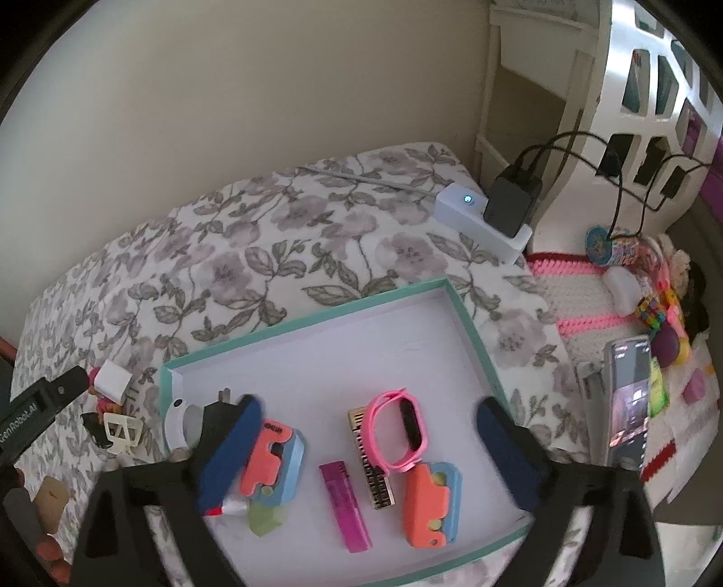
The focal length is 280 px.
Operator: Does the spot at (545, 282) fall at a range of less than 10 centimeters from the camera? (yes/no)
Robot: No
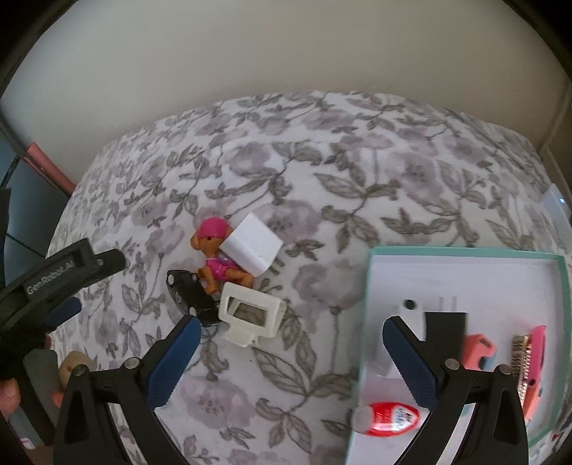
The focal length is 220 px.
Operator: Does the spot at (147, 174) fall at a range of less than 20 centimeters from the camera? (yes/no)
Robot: No
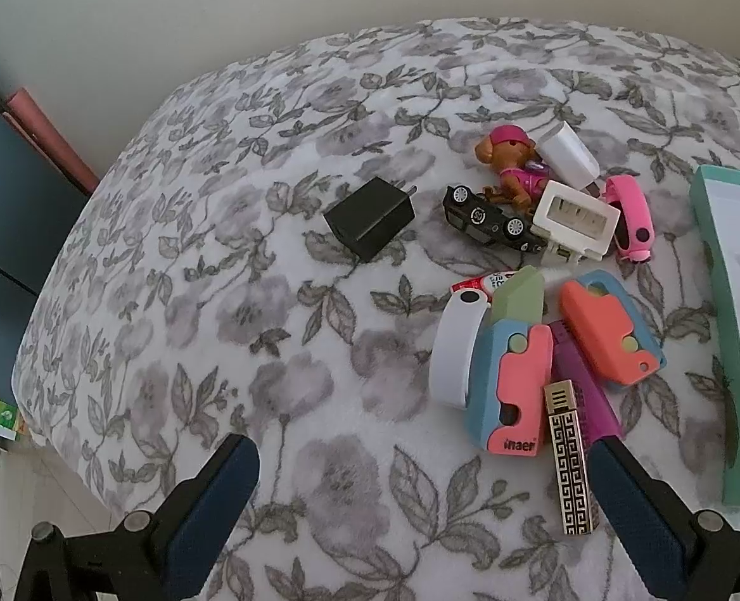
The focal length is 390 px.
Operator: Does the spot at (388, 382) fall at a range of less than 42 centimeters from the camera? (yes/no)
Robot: Yes
